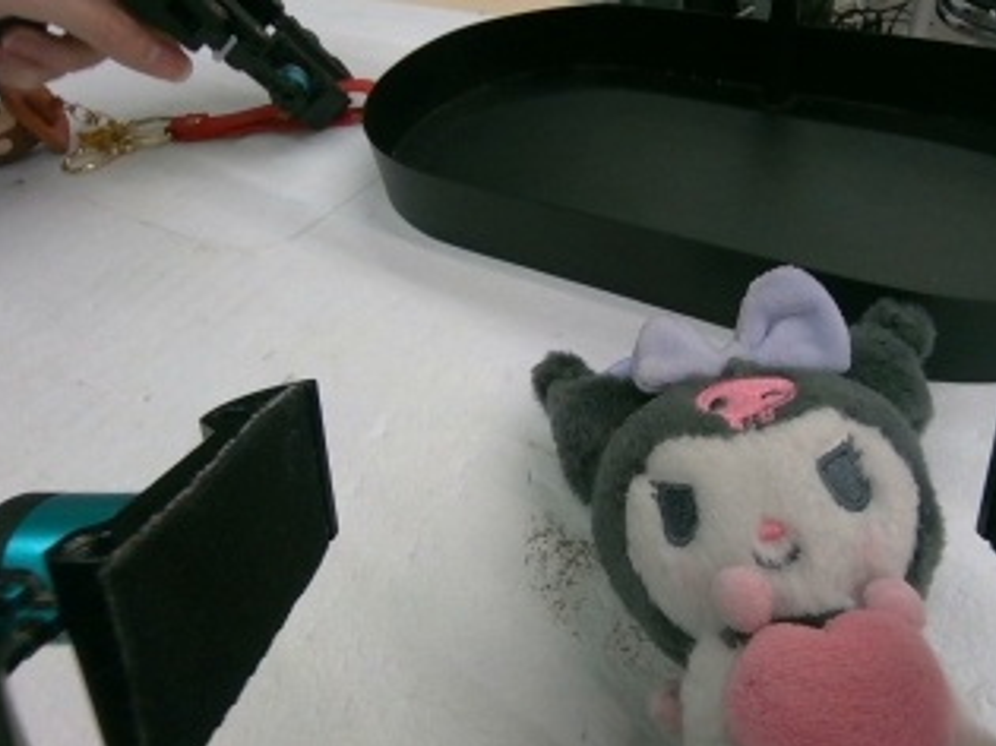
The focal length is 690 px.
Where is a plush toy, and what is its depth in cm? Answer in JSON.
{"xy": [741, 463], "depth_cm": 11.5}
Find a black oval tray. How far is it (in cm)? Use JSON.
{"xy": [652, 150], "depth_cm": 28.5}
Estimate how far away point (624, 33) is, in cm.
32.1
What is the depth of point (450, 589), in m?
0.160
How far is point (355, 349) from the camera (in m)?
0.220
